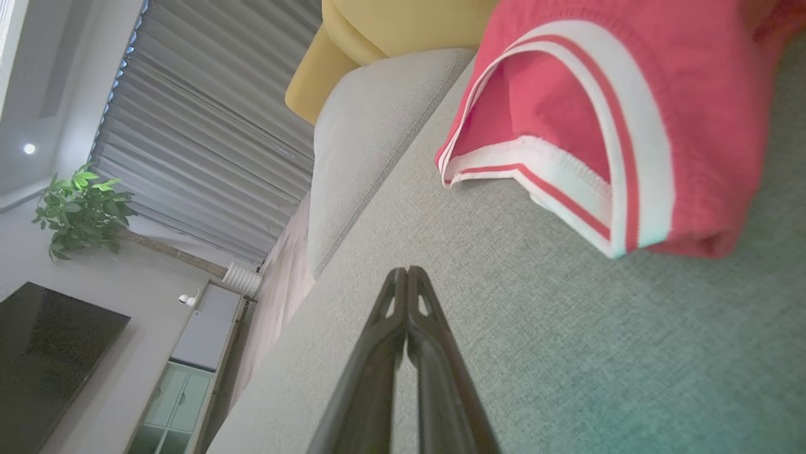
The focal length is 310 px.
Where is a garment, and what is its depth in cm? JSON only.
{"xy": [614, 109], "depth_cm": 11.1}
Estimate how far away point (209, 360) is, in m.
2.268
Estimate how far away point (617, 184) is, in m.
0.106
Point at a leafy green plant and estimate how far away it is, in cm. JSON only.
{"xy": [82, 209], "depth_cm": 256.0}
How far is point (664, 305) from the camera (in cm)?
10.7
